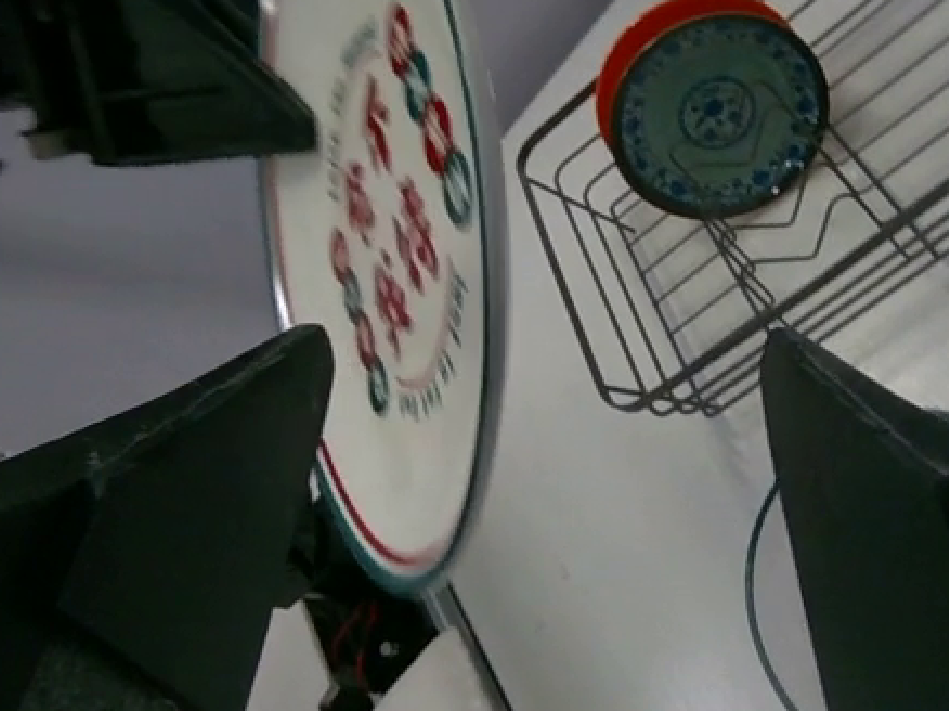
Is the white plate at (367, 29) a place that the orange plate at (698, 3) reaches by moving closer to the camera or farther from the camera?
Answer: Closer.
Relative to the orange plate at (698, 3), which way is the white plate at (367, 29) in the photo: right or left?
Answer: Left.
